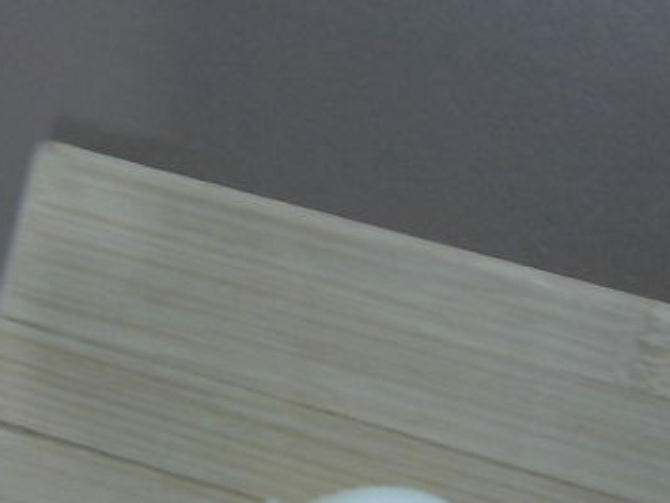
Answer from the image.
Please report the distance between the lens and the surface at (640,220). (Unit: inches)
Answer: About 8in.
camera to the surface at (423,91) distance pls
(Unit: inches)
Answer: About 8in.
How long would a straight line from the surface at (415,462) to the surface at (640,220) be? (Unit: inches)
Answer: About 3in.
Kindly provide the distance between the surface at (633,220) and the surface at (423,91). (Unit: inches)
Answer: About 2in.
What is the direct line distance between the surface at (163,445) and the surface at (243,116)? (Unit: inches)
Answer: About 3in.
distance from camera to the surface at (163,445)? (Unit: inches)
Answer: About 8in.
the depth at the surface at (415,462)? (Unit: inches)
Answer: About 7in.
